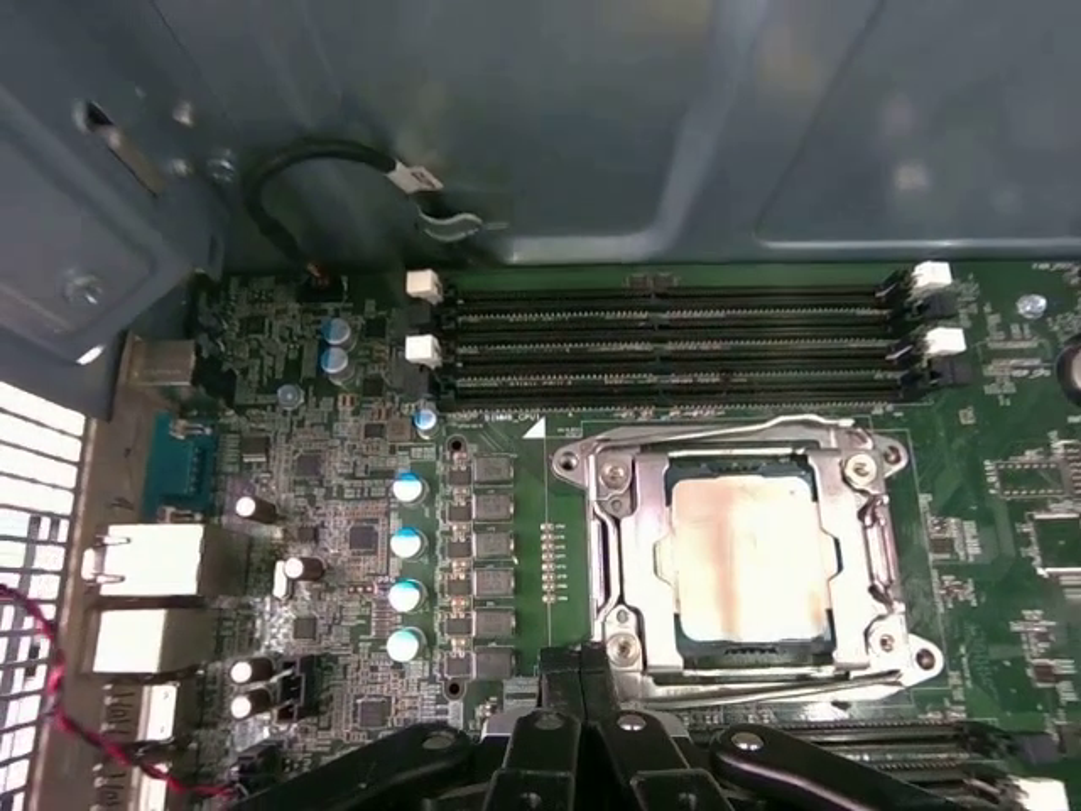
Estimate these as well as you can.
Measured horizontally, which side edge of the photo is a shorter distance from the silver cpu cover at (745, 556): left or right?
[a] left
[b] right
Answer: [b] right
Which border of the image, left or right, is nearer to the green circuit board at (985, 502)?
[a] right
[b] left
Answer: [a] right
